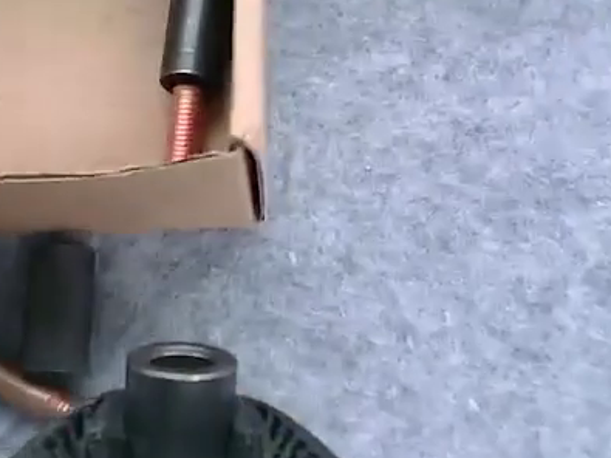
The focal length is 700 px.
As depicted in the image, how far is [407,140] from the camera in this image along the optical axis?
0.206 meters

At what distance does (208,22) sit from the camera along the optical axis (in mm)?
194

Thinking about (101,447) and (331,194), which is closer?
(101,447)

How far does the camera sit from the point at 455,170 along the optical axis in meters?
0.204

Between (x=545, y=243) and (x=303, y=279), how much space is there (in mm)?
67

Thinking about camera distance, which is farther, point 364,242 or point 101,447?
point 364,242

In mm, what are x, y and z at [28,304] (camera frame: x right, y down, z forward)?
(-74, 20, 183)

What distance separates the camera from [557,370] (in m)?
0.190

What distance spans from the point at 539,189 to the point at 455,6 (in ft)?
0.197

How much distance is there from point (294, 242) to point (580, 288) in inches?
3.11

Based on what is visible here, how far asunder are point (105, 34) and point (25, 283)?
7.8 cm

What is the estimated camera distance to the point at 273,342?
192 millimetres

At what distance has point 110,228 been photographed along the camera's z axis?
185mm

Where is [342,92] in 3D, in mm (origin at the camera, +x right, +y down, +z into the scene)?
(11, -40, 210)

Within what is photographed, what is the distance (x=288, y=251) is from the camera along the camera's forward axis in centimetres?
19.9

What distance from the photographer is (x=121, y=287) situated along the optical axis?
0.196m

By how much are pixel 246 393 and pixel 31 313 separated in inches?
2.44

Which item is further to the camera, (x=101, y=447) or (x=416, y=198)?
(x=416, y=198)

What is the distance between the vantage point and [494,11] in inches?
8.48

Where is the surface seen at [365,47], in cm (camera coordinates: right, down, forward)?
(1.8, -5.4, 21.4)
